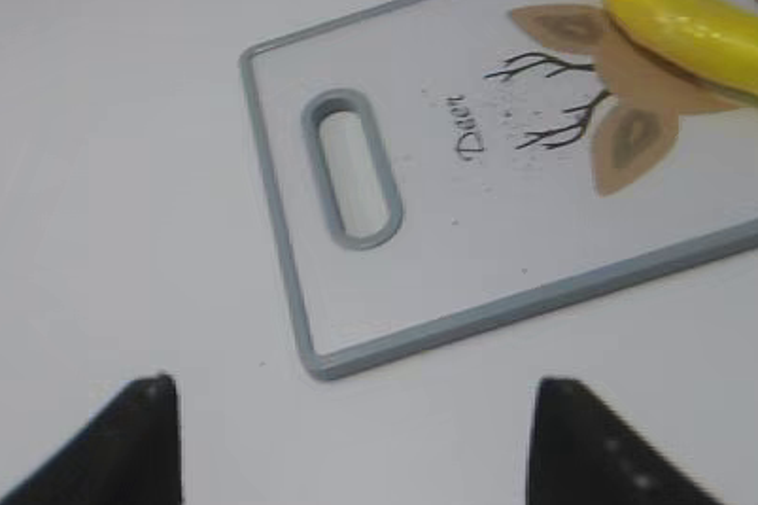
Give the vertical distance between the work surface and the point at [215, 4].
0.0 cm
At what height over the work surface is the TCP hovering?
27.4 cm
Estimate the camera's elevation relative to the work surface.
38.8 cm
